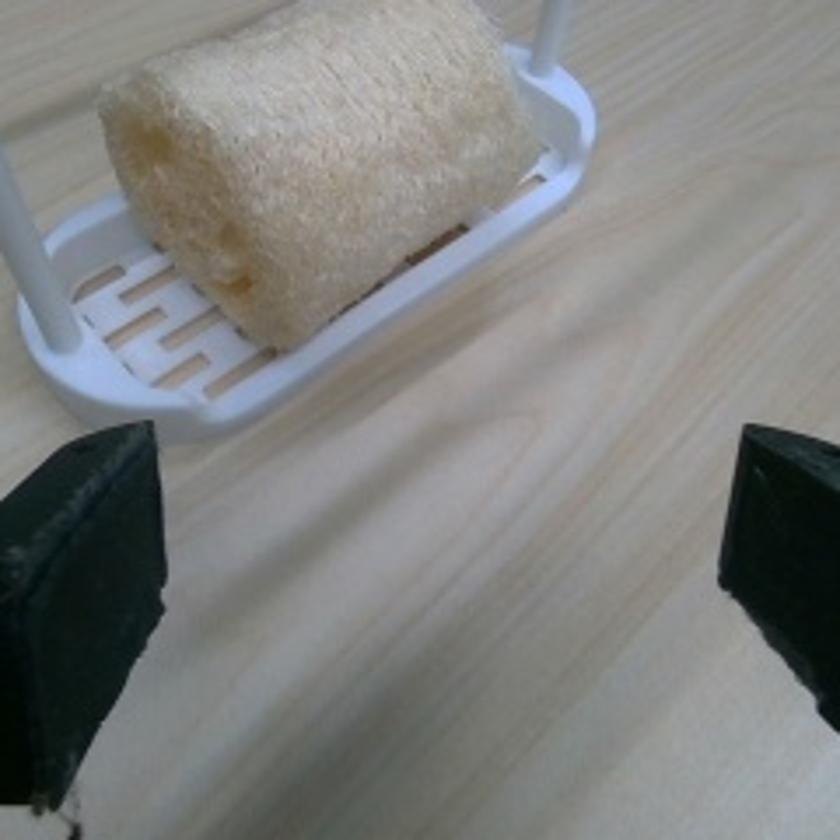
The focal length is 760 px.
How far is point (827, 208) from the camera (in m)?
0.22
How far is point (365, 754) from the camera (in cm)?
14.0
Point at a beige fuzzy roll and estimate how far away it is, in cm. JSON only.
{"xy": [320, 134], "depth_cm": 14.3}
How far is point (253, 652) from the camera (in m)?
0.15
